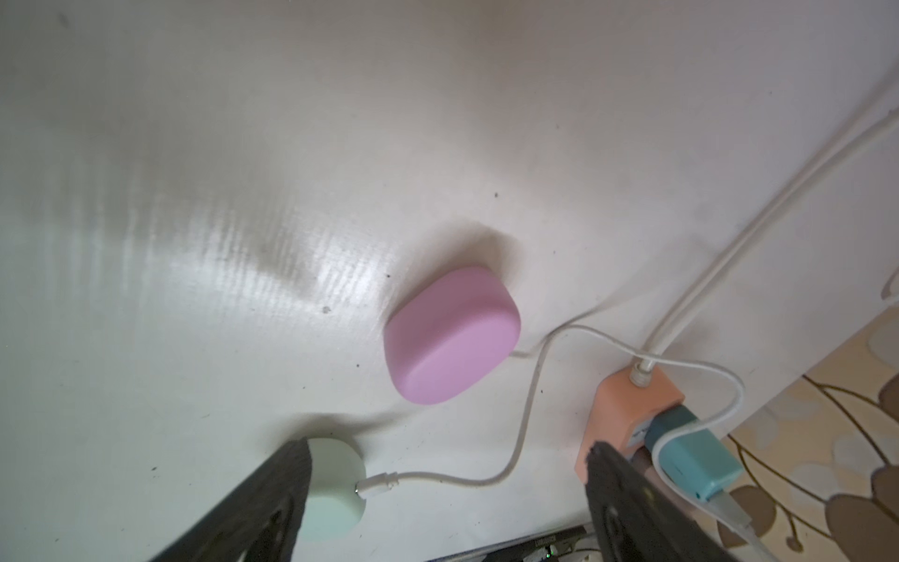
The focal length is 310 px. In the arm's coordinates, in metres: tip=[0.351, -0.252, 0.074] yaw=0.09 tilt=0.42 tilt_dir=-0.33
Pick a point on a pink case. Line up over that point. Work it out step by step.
Pink case: at (454, 332)
Going straight down, the gripper lands at: (415, 371)
Offset right in the picture ≈ 0.015 m
Offset up in the picture ≈ 0.013 m
Picture right, in the arm's axes = (cos(yaw), sin(yaw)) = (cos(0.09), sin(0.09)) = (0.996, 0.090)
Picture up, in the arm's axes = (-sin(yaw), cos(yaw)) = (-0.090, 0.996)
Move = offset right * picture right + offset up * picture up = 0.015 * (0.996, 0.090) + 0.013 * (-0.090, 0.996) = (0.014, 0.014) m
Goal = tip + move = (0.351, -0.252) + (0.014, 0.014) = (0.365, -0.238) m
Distance to move = sqrt(0.014^2 + 0.014^2) = 0.01980 m
Lined up before moving (within 0.02 m)? 0.01980 < 0.02, so yes
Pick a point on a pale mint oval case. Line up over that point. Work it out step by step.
Pale mint oval case: at (335, 506)
Going straight down, the gripper lands at: (415, 371)
Offset right in the picture ≈ -0.045 m
Offset up in the picture ≈ -0.074 m
Picture right, in the arm's axes = (cos(yaw), sin(yaw)) = (cos(0.09), sin(0.09)) = (0.996, 0.090)
Picture up, in the arm's axes = (-sin(yaw), cos(yaw)) = (-0.090, 0.996)
Move = offset right * picture right + offset up * picture up = -0.045 * (0.996, 0.090) + (-0.074) * (-0.090, 0.996) = (-0.038, -0.078) m
Goal = tip + move = (0.351, -0.252) + (-0.038, -0.078) = (0.313, -0.330) m
Distance to move = sqrt((-0.038)^2 + (-0.078)^2) = 0.087 m
Lined up before moving (within 0.02 m)? 0.087 >= 0.02, so no
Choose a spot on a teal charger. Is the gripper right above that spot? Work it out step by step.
Teal charger: at (697, 461)
Going straight down, the gripper lands at: (415, 371)
Offset right in the picture ≈ 0.163 m
Offset up in the picture ≈ -0.107 m
Picture right, in the arm's axes = (cos(yaw), sin(yaw)) = (cos(0.09), sin(0.09)) = (0.996, 0.090)
Picture up, in the arm's axes = (-sin(yaw), cos(yaw)) = (-0.090, 0.996)
Move = offset right * picture right + offset up * picture up = 0.163 * (0.996, 0.090) + (-0.107) * (-0.090, 0.996) = (0.172, -0.092) m
Goal = tip + move = (0.351, -0.252) + (0.172, -0.092) = (0.523, -0.344) m
Distance to move = sqrt(0.172^2 + (-0.092)^2) = 0.195 m
Lined up (within 0.02 m)? 0.195 >= 0.02, so no
